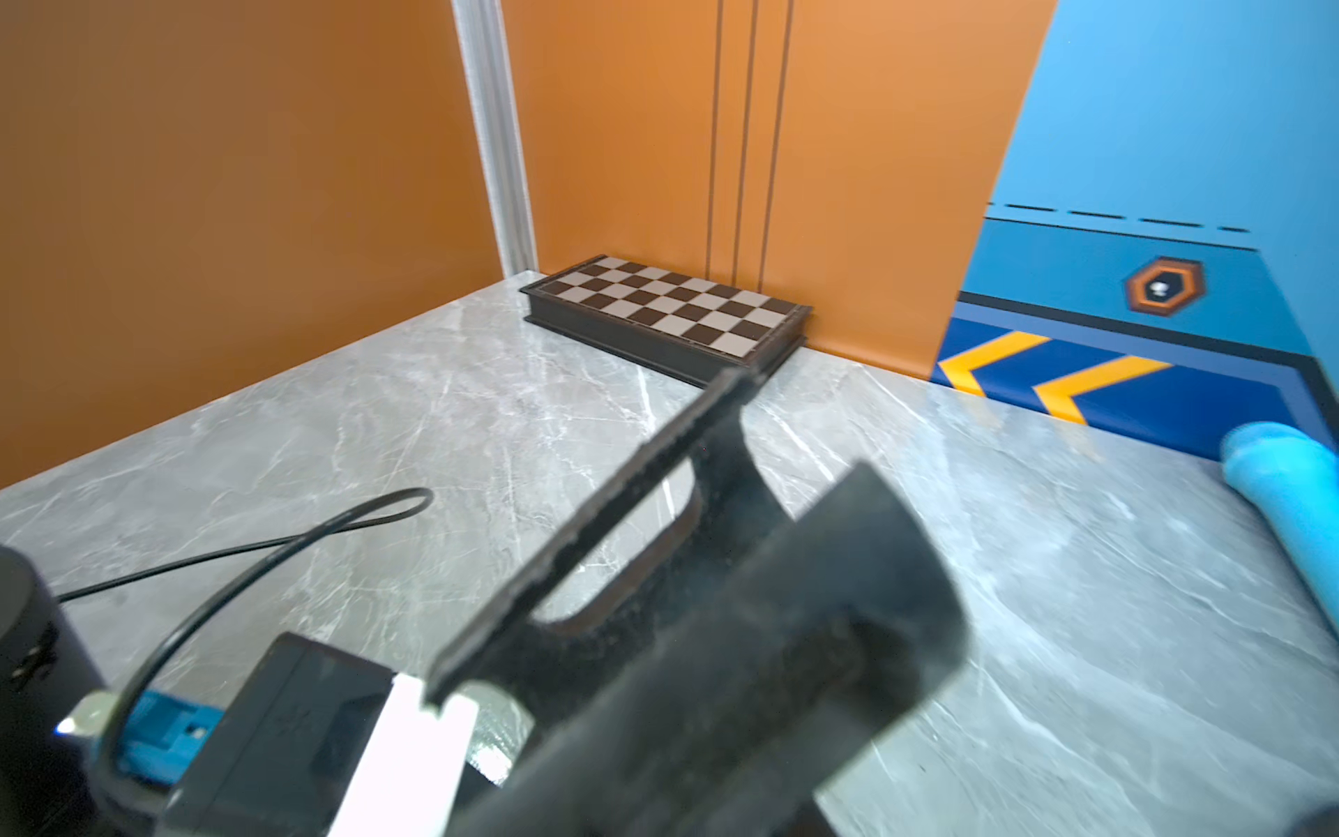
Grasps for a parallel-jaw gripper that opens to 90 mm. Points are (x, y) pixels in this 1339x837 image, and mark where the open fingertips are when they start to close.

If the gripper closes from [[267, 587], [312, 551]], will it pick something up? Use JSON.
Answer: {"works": false, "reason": "too_narrow"}

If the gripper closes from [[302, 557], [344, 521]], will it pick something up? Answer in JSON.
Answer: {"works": false, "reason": "too_narrow"}

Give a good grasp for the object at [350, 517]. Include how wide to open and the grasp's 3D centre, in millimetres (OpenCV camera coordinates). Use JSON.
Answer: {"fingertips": [[307, 519], [336, 561]], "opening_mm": 52, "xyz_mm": [-227, 82, 319]}

